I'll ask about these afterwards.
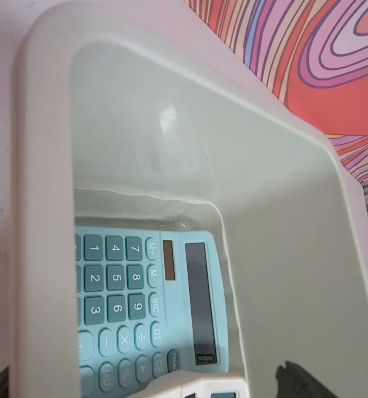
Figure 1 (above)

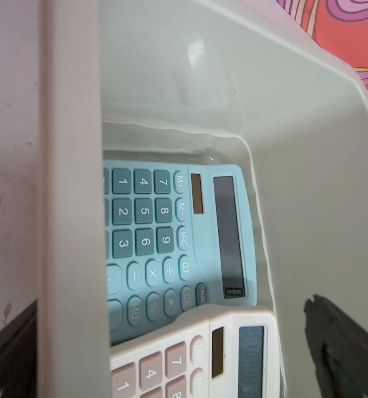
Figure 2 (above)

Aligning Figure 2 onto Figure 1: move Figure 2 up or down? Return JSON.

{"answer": "down"}

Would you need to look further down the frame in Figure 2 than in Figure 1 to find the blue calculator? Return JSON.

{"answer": "no"}

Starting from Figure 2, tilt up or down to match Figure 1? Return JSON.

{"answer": "up"}

